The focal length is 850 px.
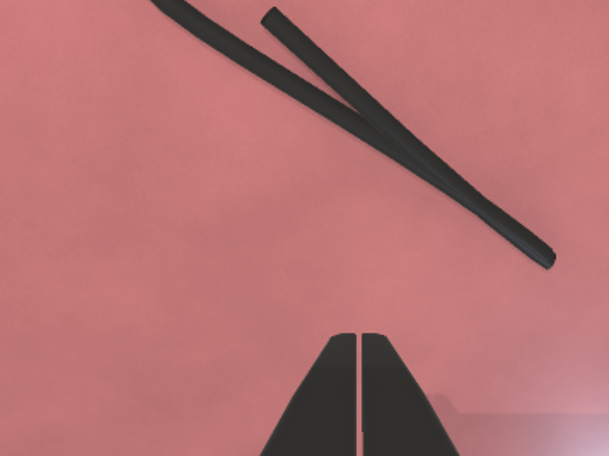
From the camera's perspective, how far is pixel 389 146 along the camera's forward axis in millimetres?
261

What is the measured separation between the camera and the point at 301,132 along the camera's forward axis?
267 millimetres

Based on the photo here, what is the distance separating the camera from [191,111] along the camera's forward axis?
10.40 inches

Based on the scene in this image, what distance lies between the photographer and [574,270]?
0.29 meters

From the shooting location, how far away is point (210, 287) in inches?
11.99

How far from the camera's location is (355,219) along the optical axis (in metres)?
0.28
